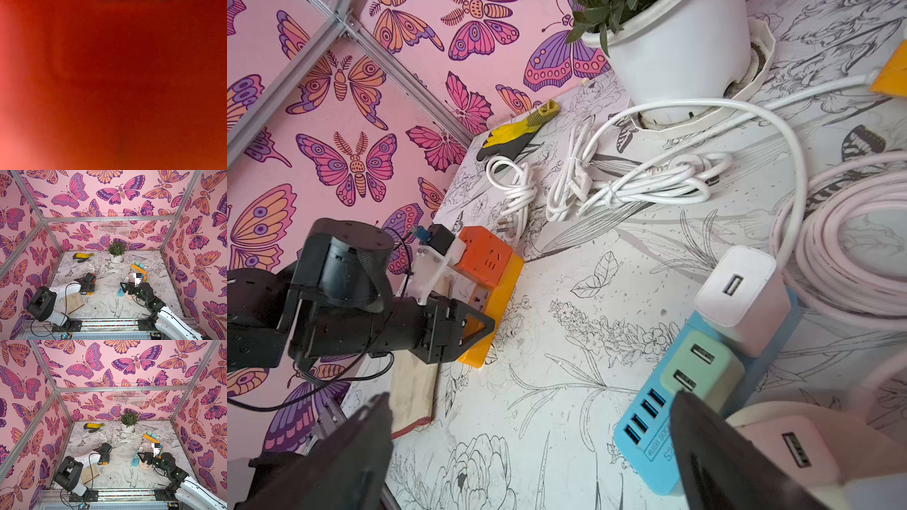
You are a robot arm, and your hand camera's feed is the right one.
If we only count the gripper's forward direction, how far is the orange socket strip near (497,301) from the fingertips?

27.2cm.

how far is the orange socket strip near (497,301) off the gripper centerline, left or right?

Left 4.8cm.

